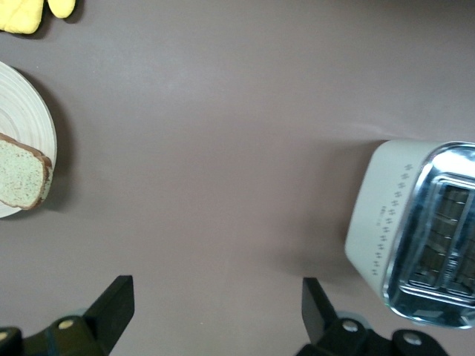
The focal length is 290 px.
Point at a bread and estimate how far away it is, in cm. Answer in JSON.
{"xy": [25, 168], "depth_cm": 50.9}
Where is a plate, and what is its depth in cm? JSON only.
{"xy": [25, 116], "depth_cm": 51.6}
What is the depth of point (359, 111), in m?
0.517
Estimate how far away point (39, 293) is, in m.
0.590
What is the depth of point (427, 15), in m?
0.490
